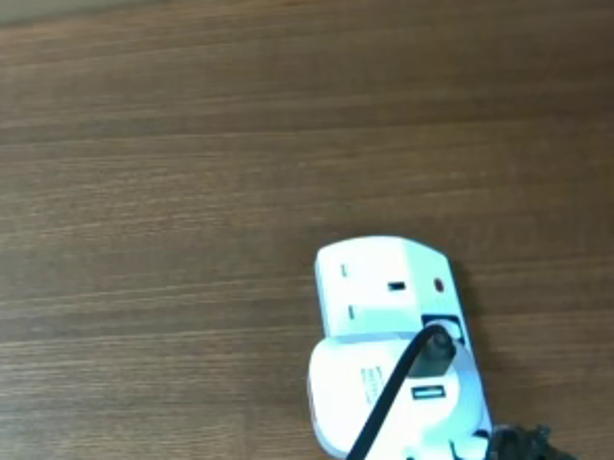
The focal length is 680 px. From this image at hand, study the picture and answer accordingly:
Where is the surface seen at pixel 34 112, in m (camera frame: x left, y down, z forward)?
(0.175, -0.076, 0.409)

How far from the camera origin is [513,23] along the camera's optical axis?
45.6cm

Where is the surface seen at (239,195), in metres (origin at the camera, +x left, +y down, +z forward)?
(0.040, -0.020, 0.391)

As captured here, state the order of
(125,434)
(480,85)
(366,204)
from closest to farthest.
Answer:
(125,434) < (366,204) < (480,85)

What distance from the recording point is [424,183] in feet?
1.316

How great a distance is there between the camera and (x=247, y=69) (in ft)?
1.417

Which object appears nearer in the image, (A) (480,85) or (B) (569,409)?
(B) (569,409)

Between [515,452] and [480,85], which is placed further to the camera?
[480,85]

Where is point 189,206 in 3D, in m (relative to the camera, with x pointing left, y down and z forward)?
(0.068, -0.014, 0.386)

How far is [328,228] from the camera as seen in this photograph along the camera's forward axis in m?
0.385

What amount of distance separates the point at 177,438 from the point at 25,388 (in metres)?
0.084

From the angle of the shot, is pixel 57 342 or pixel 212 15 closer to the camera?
pixel 57 342

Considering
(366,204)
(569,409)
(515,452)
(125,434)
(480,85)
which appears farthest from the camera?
(480,85)

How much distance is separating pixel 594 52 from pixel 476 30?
2.70 inches

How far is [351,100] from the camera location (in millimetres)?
425

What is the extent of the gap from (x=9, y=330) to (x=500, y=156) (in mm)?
293

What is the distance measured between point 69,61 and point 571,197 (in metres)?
0.314

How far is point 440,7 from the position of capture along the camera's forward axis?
46.0 centimetres

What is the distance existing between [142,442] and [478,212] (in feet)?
0.715

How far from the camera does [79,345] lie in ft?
1.134

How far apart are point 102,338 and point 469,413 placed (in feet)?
0.595

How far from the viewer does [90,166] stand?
0.393 m

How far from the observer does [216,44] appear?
17.30 inches
